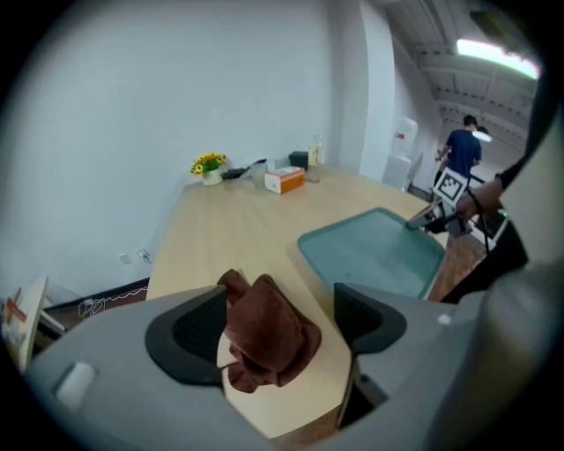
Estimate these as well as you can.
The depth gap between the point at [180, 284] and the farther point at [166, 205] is 49.2cm.
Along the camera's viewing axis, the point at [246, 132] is 73.0cm out.
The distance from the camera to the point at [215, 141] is 67.2cm.
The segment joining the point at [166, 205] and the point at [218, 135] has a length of 54.8cm.
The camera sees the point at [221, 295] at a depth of 7.3cm.
